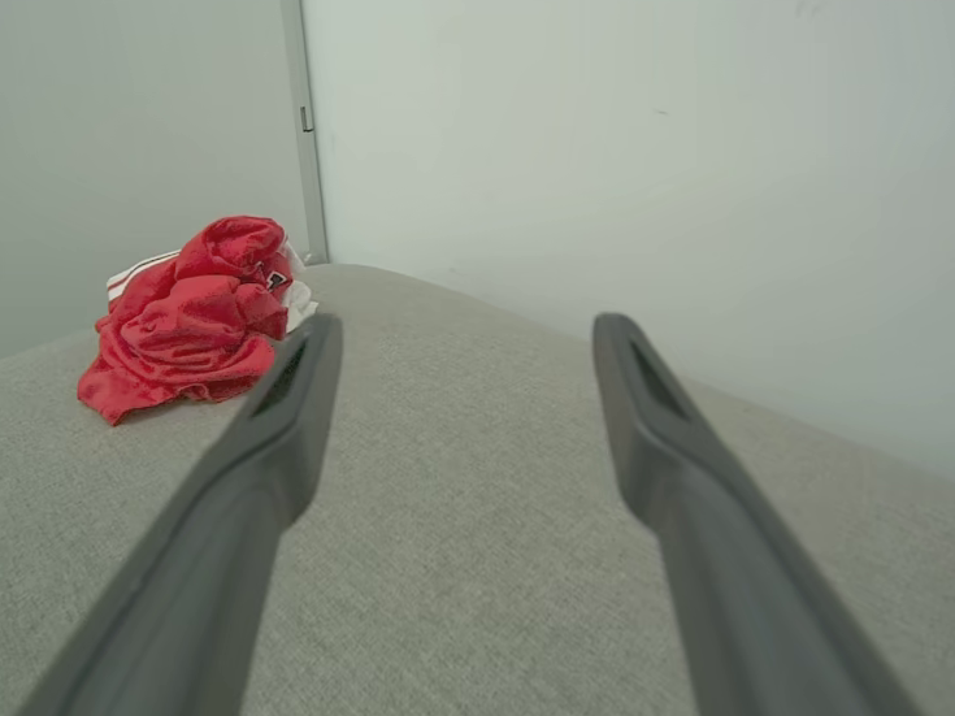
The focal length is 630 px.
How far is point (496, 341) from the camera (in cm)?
49.9
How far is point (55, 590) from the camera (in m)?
0.274
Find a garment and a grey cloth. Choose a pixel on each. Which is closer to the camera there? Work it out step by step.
Garment: at (198, 320), depth ~ 39.2 cm
Grey cloth: at (469, 645), depth ~ 24.6 cm
Comparison: 24.6 < 39.2
Closer: grey cloth
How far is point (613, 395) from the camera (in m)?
0.092
